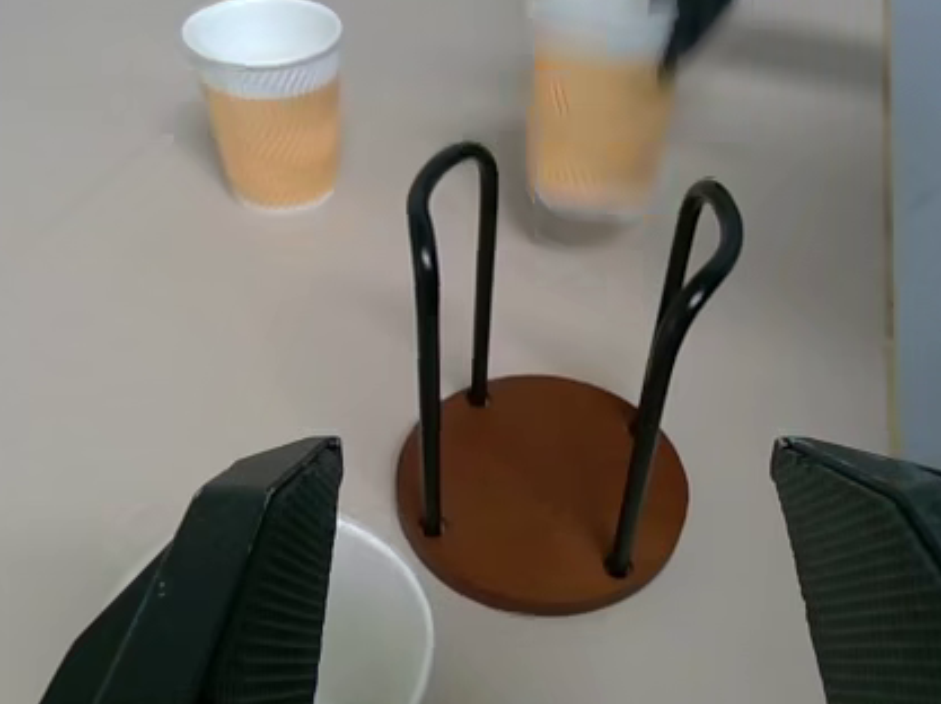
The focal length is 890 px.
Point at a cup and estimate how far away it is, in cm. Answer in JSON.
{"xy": [265, 50], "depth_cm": 42.0}
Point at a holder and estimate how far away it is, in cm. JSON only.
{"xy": [540, 535], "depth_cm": 30.4}
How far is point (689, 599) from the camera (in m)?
0.297
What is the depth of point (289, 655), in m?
0.081
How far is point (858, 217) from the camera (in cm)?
44.3
